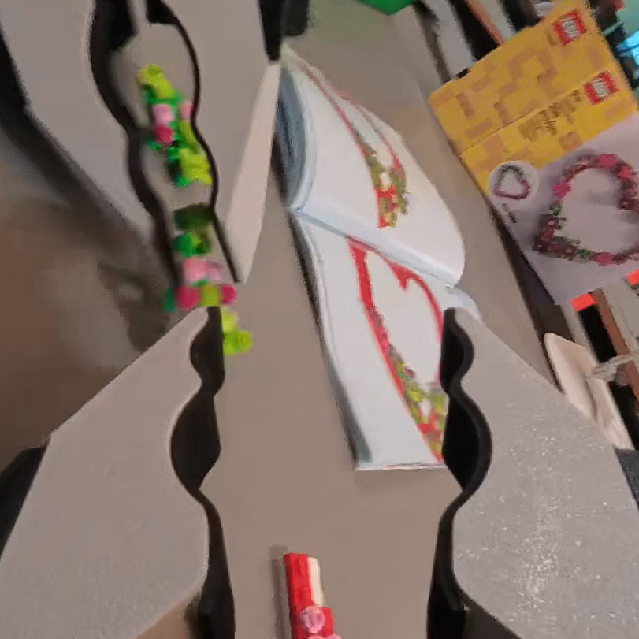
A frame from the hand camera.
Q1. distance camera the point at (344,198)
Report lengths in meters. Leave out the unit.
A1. 0.319

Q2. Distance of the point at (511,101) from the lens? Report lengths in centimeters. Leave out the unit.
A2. 55.6

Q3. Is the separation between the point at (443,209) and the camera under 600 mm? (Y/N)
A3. Y

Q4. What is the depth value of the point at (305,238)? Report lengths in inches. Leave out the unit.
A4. 11.3

